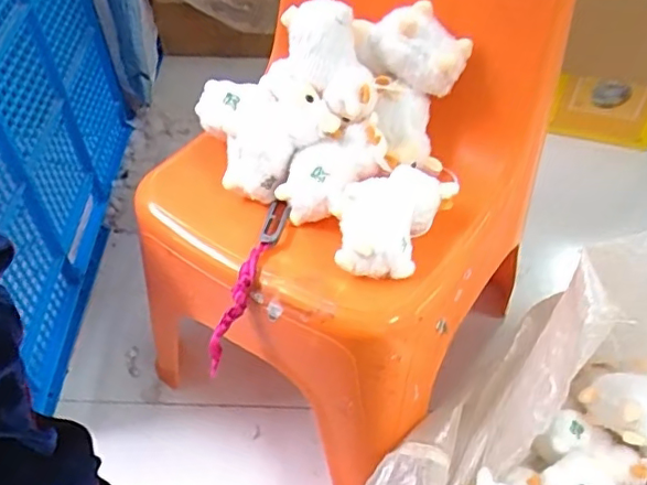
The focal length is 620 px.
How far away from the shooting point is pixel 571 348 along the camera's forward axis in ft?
1.801

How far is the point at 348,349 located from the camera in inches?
20.82

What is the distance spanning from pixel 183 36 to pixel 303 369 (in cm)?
94.8

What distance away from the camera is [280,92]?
628mm

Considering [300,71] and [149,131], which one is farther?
[149,131]

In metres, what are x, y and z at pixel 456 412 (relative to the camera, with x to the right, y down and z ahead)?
(0.135, 0.173, 0.634)

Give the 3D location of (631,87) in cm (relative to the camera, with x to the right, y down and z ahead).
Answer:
(51.2, -25.8, 105.7)

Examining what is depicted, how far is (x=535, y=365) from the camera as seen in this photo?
1.921 ft

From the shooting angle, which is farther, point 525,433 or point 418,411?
point 418,411

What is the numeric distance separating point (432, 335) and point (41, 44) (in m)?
0.610

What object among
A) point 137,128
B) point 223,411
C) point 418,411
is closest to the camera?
point 418,411

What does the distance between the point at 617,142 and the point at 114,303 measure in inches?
35.02

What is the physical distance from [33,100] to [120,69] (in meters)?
0.264

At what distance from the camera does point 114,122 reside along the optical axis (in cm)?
105.1

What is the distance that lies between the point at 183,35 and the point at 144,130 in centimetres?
29.0

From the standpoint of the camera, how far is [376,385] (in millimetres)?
561

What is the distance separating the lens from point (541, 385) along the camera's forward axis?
57.5 cm

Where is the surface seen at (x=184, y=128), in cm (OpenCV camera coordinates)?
(-25.8, -21.1, 113.4)

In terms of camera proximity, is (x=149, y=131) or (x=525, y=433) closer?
(x=525, y=433)

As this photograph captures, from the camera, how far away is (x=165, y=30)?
1.314 metres

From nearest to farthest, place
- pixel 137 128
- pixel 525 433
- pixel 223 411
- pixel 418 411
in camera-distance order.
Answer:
pixel 525 433 → pixel 418 411 → pixel 223 411 → pixel 137 128

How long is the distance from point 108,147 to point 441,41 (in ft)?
2.124

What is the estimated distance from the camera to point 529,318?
726 millimetres
